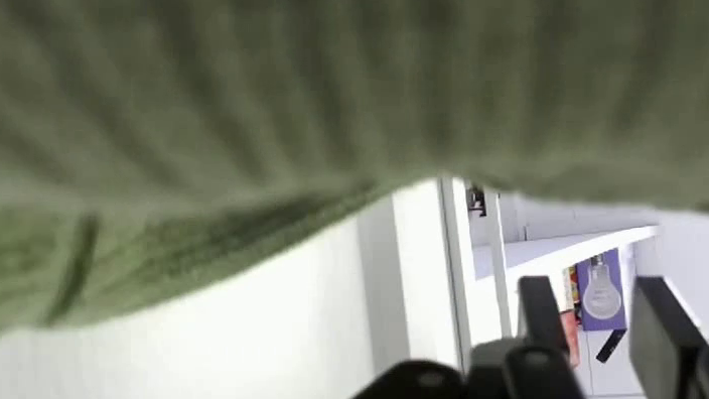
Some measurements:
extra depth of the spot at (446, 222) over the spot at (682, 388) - 24 cm
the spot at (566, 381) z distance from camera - 11 cm
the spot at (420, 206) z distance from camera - 33 cm
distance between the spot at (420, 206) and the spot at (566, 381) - 22 cm
